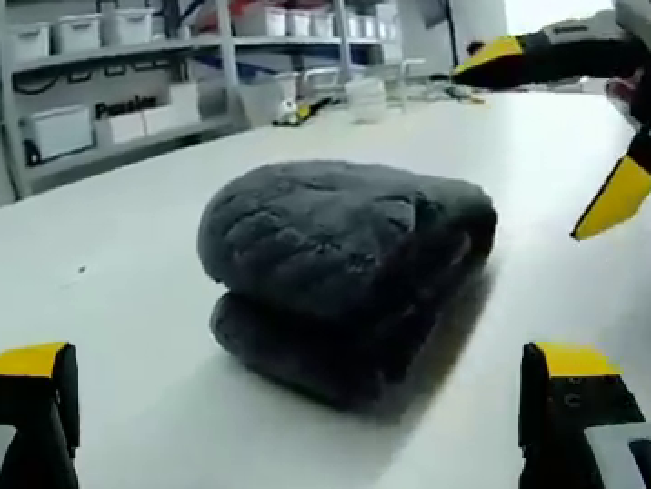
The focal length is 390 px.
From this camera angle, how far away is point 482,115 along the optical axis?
103.8 centimetres

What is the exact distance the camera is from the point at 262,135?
1.13 metres

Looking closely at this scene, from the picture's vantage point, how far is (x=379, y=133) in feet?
3.06

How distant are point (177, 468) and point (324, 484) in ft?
0.23

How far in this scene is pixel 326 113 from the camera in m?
1.48

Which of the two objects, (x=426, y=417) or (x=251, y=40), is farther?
(x=251, y=40)

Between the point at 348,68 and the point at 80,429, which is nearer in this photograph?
the point at 80,429

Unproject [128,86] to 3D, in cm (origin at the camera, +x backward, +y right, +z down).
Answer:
(-238.5, -144.8, -112.1)

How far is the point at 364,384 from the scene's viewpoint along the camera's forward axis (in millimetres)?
169

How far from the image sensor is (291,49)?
3.66m

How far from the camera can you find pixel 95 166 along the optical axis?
221.0 centimetres

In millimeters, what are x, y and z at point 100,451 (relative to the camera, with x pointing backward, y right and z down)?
(-156, -112, 115)

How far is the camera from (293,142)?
3.122 feet

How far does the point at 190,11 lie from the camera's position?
102.90 inches

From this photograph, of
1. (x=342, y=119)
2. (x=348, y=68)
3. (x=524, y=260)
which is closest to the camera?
(x=524, y=260)

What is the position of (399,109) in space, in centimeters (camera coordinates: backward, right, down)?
(-132.9, 27.5, -48.2)

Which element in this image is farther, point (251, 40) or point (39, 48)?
point (251, 40)

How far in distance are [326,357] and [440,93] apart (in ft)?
5.58

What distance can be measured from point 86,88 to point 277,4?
7.334 ft

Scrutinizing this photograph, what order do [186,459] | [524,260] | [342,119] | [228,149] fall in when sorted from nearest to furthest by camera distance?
[186,459]
[524,260]
[228,149]
[342,119]

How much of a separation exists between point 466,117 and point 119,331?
1.05m

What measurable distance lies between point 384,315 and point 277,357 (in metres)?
0.06

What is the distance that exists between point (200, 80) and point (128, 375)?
9.995 ft
